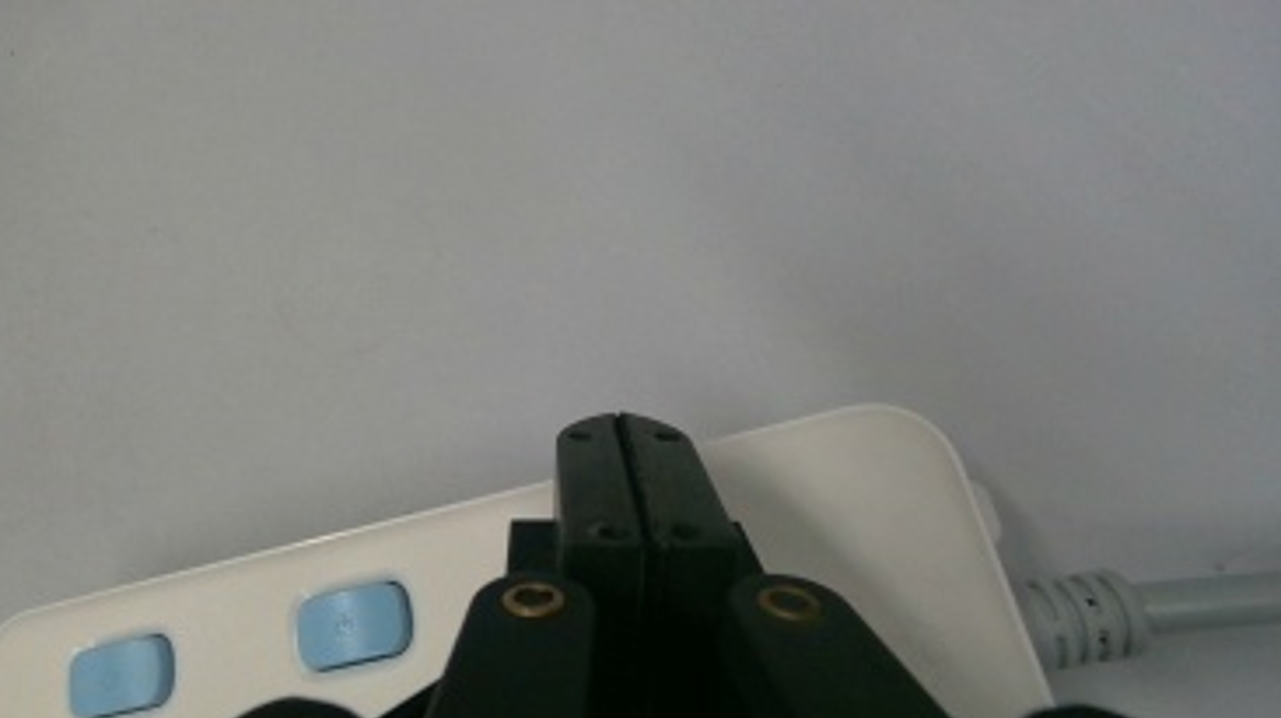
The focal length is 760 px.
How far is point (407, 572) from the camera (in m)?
0.118
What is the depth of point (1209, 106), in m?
0.134
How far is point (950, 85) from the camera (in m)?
0.148
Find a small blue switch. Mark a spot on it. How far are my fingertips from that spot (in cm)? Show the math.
Where the fingertips would meet: pixel (598, 464), depth ≈ 11.2 cm
Small blue switch: pixel (351, 621), depth ≈ 11.8 cm
Forward = object depth - fingertip depth = 11.8 - 11.2 = 0.6 cm
Right of the fingertips ≈ -3.8 cm
Down from the fingertips ≈ 2.5 cm
Total distance = √(forward² + right² + down²) = √(0.6² + (-3.8)² + 2.5²) = 4.6 cm
